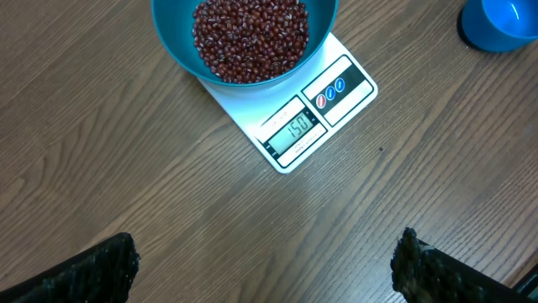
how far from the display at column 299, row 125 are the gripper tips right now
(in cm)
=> 23 centimeters
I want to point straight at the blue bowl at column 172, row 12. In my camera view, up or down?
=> Up
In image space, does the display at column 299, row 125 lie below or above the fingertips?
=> Above
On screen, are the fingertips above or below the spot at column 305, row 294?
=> Above
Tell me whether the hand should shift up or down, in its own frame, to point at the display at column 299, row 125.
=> Down
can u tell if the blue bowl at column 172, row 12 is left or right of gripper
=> Left
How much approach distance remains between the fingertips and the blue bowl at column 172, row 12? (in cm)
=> 23 centimeters
